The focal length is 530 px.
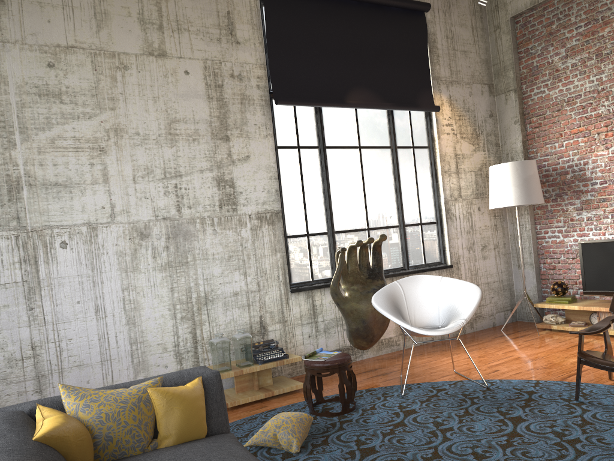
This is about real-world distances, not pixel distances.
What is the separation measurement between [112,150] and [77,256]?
1052mm

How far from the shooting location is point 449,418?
164 inches

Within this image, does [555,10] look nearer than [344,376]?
No

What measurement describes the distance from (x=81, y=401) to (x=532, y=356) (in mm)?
4794

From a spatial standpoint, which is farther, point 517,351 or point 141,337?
point 517,351

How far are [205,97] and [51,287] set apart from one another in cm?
243

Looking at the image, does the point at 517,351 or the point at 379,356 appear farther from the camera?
the point at 379,356

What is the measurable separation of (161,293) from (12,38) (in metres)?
2.64

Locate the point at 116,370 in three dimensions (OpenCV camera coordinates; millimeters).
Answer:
(-1805, 1161, 5022)

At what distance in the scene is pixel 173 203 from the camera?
5.37 meters

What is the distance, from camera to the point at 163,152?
5.34 metres

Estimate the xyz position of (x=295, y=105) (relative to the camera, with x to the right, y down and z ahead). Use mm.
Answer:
(-126, -1610, 6017)

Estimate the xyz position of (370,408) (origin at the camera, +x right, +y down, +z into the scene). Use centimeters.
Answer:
(55, 139, 459)

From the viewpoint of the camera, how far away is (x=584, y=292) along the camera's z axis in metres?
6.68

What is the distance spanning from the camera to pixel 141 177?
5.22 meters

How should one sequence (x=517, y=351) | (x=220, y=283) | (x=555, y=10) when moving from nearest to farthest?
1. (x=220, y=283)
2. (x=517, y=351)
3. (x=555, y=10)

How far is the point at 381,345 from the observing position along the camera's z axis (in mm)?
6604

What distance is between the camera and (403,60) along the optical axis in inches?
274

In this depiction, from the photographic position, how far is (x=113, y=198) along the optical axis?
16.6 feet

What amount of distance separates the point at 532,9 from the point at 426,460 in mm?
6487

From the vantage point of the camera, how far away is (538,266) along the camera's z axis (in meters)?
7.61

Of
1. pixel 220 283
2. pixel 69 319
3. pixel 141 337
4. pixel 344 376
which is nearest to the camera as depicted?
pixel 344 376

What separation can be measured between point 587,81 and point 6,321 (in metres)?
7.10
